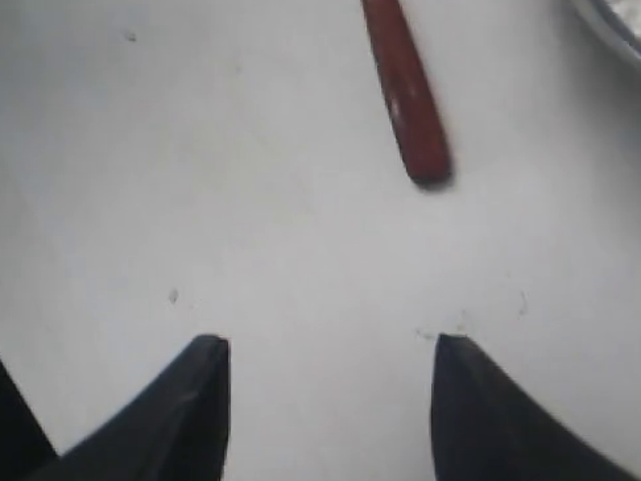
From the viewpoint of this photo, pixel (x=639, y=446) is 232 millimeters away.
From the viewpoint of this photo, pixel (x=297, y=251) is 230 millimeters away.
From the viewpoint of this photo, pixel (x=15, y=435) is 242 millimeters away.
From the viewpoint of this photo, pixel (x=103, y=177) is 231 millimeters away.
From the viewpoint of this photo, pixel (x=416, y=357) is 235 millimeters away.
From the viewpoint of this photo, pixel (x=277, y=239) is 230 millimeters away.
